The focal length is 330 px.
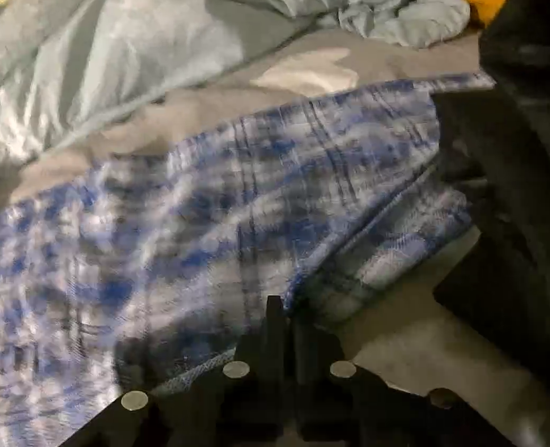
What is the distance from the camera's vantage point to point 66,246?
0.20 meters

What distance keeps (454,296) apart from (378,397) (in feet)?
0.21

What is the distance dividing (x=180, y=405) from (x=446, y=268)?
11.5cm

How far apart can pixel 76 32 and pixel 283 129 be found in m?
0.30

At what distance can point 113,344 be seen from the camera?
13.7 centimetres

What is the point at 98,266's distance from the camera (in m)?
0.18

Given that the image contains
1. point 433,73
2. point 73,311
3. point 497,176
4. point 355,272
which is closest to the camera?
point 497,176

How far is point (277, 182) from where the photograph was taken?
0.19 meters

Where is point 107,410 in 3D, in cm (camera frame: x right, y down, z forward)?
(-4.1, 4.6, 6.2)

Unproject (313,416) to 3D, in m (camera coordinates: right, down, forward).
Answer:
(0.009, 0.045, 0.067)

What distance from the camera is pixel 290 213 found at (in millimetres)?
164

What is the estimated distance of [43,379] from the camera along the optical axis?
131 millimetres

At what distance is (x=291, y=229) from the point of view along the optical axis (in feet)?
0.52

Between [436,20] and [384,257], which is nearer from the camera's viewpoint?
[384,257]

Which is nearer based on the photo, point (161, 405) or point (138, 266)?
point (161, 405)

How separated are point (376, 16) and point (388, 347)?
44.4 cm

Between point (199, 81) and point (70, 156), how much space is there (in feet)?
0.54

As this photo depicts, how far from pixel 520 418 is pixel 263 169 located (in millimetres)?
191

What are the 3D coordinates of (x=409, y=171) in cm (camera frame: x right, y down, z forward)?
(7.5, -2.9, 17.0)

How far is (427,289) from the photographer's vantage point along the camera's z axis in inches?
4.81

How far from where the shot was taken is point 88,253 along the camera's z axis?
190 mm

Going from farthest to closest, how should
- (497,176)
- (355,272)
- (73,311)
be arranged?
1. (73,311)
2. (355,272)
3. (497,176)

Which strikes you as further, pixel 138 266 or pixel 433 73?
pixel 433 73
